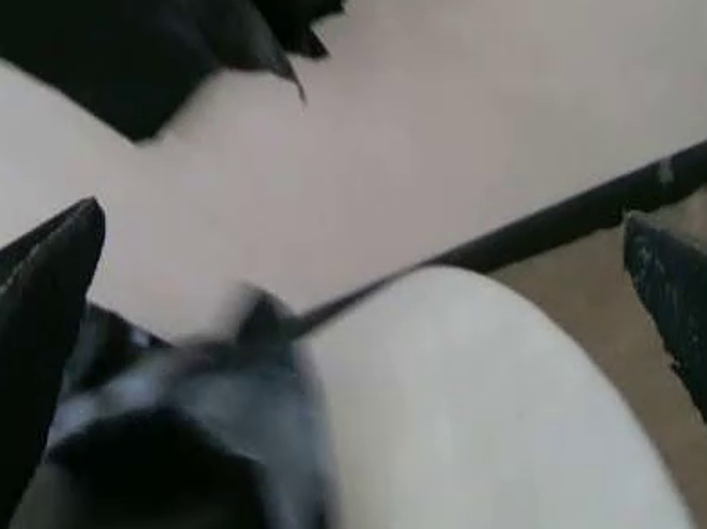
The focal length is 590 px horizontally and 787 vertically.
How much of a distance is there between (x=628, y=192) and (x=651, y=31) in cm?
17.8

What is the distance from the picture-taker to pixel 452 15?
0.464 meters

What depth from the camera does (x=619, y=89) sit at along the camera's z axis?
20.17 inches

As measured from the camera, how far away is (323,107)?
0.554 meters

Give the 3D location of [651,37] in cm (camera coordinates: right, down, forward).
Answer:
(22.6, -13.1, 46.5)

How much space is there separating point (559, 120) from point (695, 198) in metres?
0.162

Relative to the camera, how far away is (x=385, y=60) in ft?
1.655

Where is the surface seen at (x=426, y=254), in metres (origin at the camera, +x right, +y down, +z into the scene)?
(0.087, -0.010, 0.741)

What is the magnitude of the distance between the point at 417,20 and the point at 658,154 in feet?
0.869

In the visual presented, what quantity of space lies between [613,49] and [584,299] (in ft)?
0.777

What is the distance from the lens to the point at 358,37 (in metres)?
0.488

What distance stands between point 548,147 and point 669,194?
0.132 metres

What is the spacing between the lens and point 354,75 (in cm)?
52.1

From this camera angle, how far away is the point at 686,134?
0.551 meters

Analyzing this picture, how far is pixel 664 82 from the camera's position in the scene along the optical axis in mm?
504

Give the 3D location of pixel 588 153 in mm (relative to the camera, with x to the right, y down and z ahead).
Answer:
(220, -80, 578)

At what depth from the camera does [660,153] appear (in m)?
0.573
